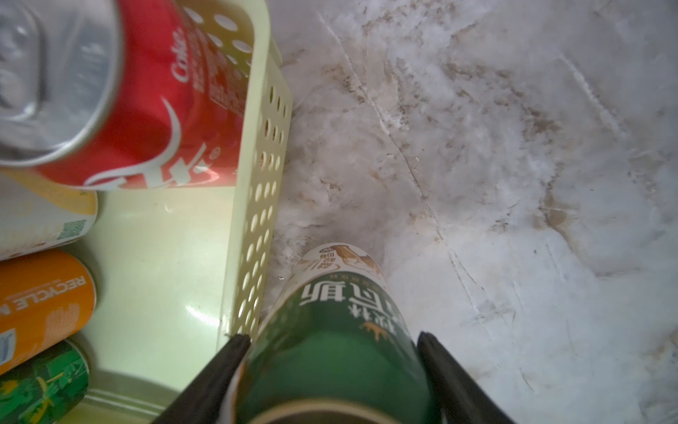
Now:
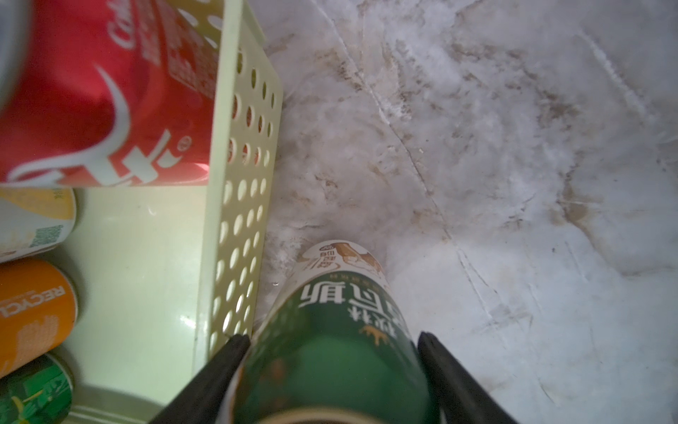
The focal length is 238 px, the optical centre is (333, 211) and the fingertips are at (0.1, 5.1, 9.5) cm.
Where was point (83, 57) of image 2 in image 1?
[153, 91]
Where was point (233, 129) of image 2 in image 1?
[257, 141]
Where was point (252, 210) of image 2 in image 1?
[264, 210]
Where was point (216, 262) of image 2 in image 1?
[240, 255]
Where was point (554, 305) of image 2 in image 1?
[535, 301]
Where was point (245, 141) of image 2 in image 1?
[262, 149]
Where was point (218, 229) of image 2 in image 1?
[243, 226]
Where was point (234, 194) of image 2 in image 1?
[253, 196]
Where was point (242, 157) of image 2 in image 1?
[260, 163]
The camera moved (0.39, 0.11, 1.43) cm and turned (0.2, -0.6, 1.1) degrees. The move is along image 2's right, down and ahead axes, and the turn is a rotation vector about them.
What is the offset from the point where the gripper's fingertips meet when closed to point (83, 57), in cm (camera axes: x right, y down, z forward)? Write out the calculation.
In image 1: (153, 91)
Lens distortion: small
Corrected for the turn = (153, 91) rotated by (-0.2, 0.6, -1.1) degrees = (155, 96)
Shift in x = 155 - 83 = 72 px
Pixels from centre = 155 - 333 = -178 px
Depth = (focal length · move right - pixels from centre · move ahead) / shift = (238 · 0.39 - (-178) · 1.43) / 72 = (92.82 - (-254.54)) / 72 = 347.36 / 72 = 4.8 cm
Right of the camera ≈ -5.1 cm
Down from the camera ≈ -2.9 cm
Offset = (right, down, depth) - fingertips = (-5.1, -2.9, 4.8) - (0.1, 5.1, 9.5) = (-5.2, -8.0, -4.7) cm
If I closed now, would that point be between the fingertips? no
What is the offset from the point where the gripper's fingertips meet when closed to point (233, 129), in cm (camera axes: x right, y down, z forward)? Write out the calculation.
In image 1: (257, 141)
Lens distortion: small
Corrected for the turn = (257, 141) rotated by (-0.2, 0.6, -1.1) degrees = (258, 144)
Shift in x = 258 - 233 = 25 px
Pixels from centre = 258 - 333 = -75 px
Depth = (focal length · move right - pixels from centre · move ahead) / shift = (238 · 0.39 - (-75) · 1.43) / 25 = (92.82 - (-107.25)) / 25 = 200.07 / 25 = 8.0 cm
Right of the camera ≈ -3.4 cm
Down from the camera ≈ -2.6 cm
Offset = (right, down, depth) - fingertips = (-3.4, -2.6, 8.0) - (0.1, 5.1, 9.5) = (-3.5, -7.7, -1.5) cm
If I closed now, would that point be between the fingertips? no
